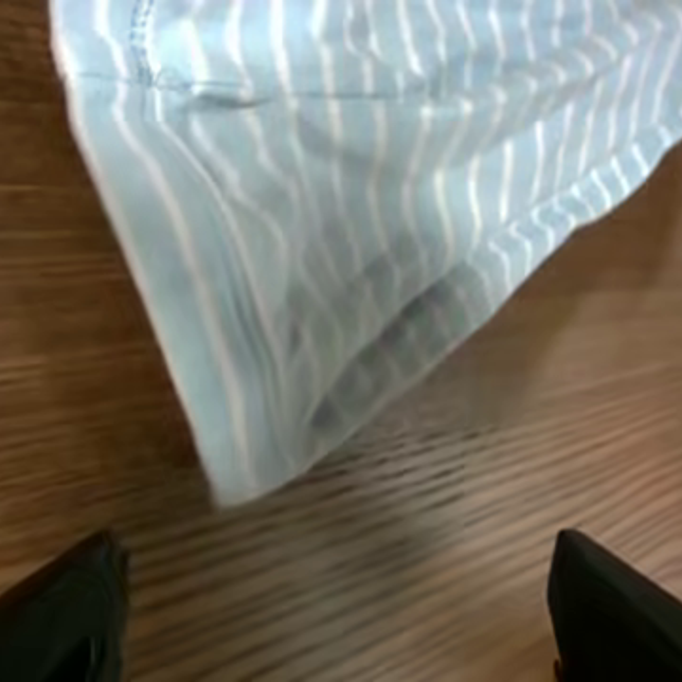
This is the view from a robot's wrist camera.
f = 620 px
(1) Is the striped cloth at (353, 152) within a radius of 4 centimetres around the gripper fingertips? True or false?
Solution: false
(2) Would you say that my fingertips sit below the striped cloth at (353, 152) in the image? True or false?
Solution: true
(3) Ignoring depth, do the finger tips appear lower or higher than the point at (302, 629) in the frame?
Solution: higher
